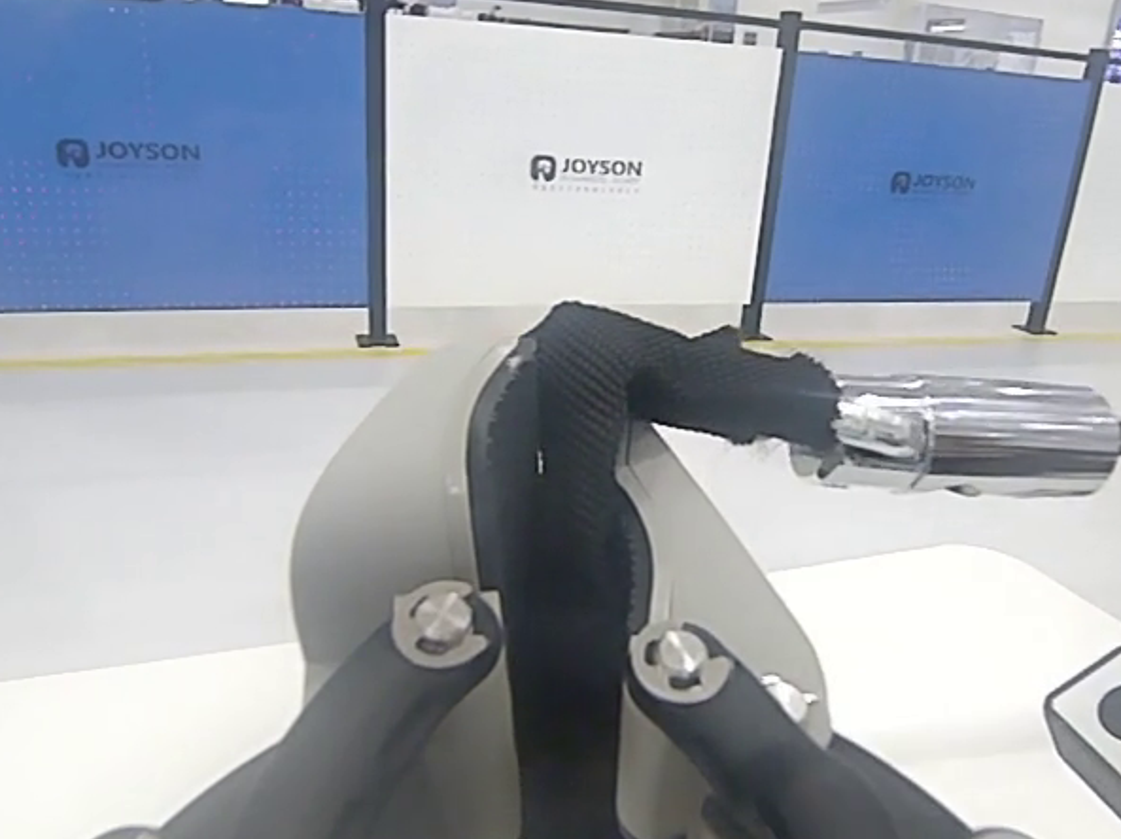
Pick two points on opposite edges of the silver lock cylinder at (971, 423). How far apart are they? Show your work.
Actual span ≈ 1.8 cm
Endpoints: (967, 492), (974, 379)
Span in the image = √((974 - 967)² + (492 - 379)²) = 113 px
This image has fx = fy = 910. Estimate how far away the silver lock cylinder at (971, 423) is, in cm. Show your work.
Depth = focal length · actual span / span in the image = 910 · 1.8 / 113 = 14.5 cm
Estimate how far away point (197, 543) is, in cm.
194.1
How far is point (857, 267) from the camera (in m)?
3.561
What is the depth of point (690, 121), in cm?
319.5
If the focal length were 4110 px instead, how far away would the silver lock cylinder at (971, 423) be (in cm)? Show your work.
Depth = focal length · actual span / span in the image = 4110 · 1.8 / 113 = 65.5 cm
